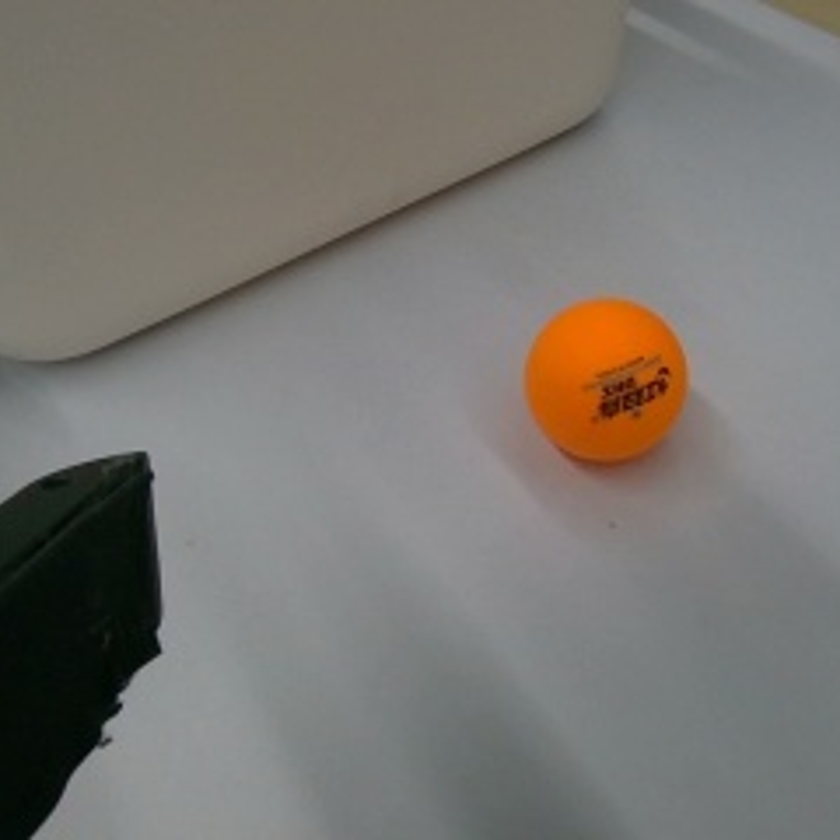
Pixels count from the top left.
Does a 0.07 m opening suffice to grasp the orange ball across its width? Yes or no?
yes
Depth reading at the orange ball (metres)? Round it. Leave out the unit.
0.17
